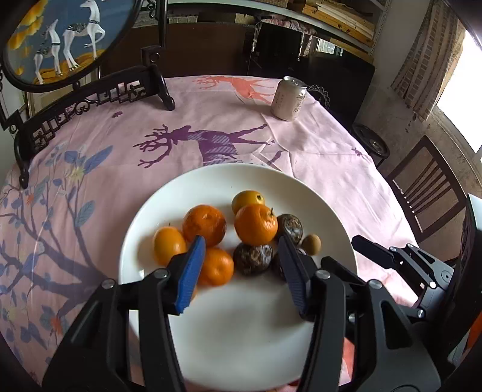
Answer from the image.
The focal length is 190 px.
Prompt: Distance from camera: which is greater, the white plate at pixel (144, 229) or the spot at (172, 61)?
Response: spot at (172, 61)

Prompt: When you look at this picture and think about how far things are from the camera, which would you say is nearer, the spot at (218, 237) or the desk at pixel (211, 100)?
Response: spot at (218, 237)

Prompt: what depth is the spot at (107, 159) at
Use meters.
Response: 0.234

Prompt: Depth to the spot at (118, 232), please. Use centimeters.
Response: 18.0

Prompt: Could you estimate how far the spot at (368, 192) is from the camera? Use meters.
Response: 0.290

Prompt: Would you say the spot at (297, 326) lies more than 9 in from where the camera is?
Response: No

